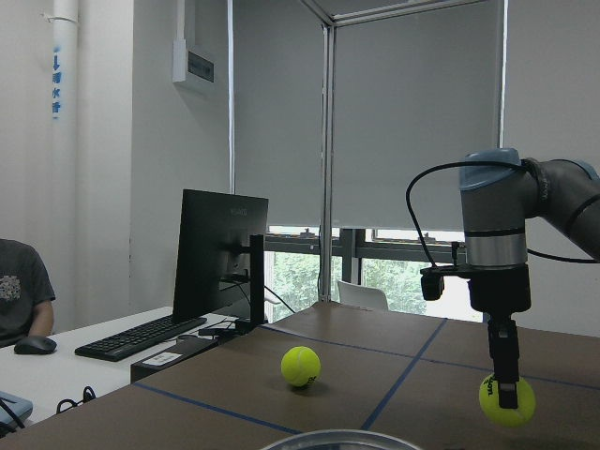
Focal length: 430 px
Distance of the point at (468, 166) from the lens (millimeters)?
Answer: 557
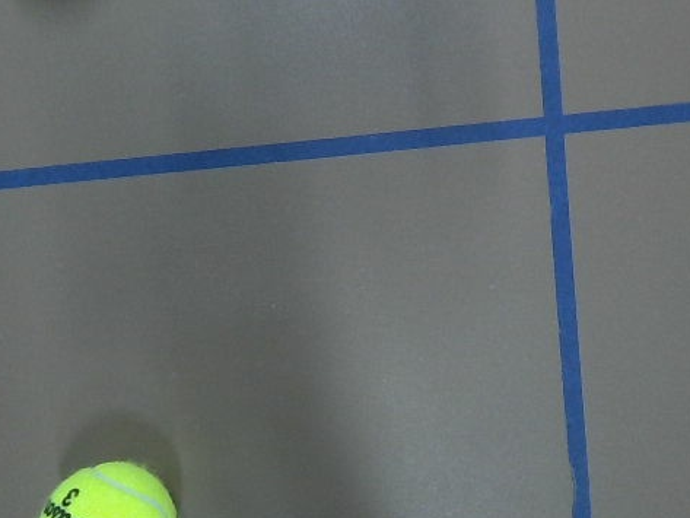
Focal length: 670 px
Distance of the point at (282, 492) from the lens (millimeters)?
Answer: 372
